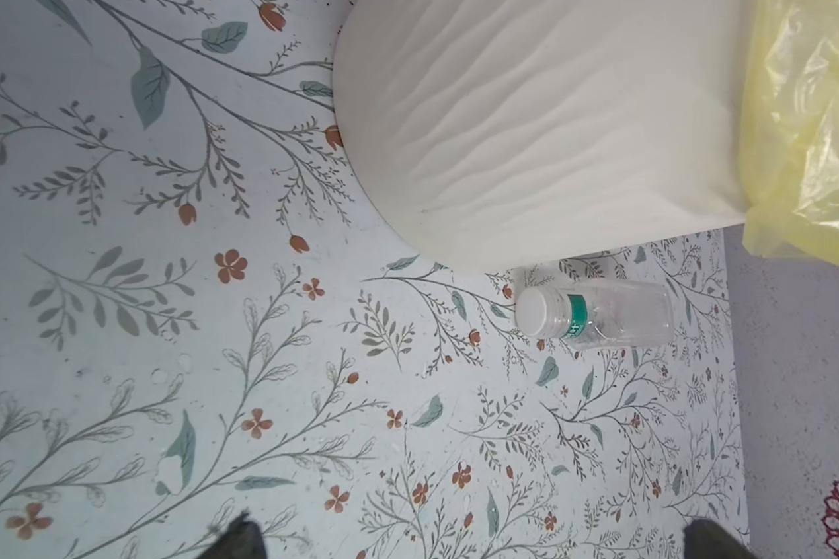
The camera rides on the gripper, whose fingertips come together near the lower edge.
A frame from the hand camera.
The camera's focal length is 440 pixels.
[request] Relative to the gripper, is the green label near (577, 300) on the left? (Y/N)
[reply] N
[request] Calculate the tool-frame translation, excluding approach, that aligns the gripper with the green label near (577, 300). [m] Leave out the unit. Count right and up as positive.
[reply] [0.085, -0.084]
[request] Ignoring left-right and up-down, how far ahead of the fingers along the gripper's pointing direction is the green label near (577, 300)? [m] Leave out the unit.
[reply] 0.267
